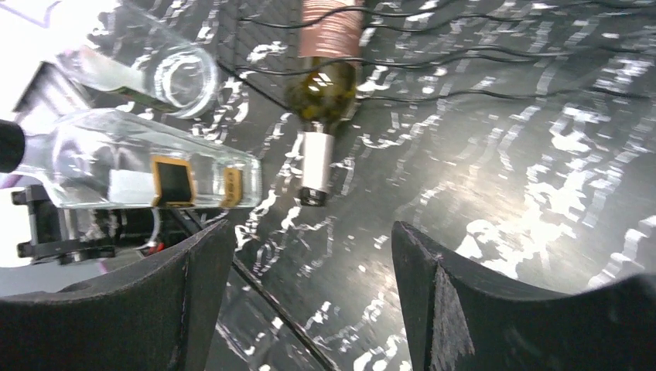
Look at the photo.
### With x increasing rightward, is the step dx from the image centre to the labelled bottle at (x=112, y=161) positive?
No

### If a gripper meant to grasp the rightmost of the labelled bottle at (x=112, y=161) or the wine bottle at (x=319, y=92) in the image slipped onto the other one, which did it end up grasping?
The labelled bottle

